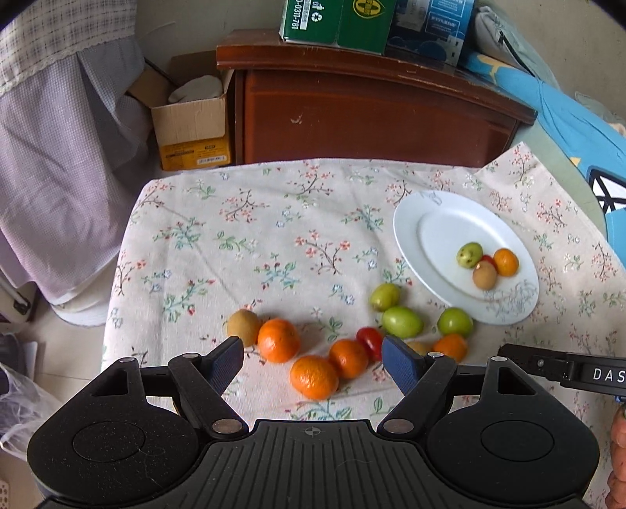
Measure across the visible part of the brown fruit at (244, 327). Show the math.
Real size: about 2.5 cm
Endpoints: (227, 319), (258, 334)
Apparent size = sqrt((258 - 227)^2 + (334 - 319)^2) = 34 px
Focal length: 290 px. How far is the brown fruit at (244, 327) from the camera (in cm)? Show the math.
Distance = focal length * real size / apparent size = 290 * 2.5 / 34 = 21.3 cm
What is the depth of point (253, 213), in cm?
31.3
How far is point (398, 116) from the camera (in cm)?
34.2
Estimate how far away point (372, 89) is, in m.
0.30
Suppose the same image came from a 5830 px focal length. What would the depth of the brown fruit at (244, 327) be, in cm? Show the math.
Distance = focal length * real size / apparent size = 5830 * 2.5 / 34 = 428.7 cm
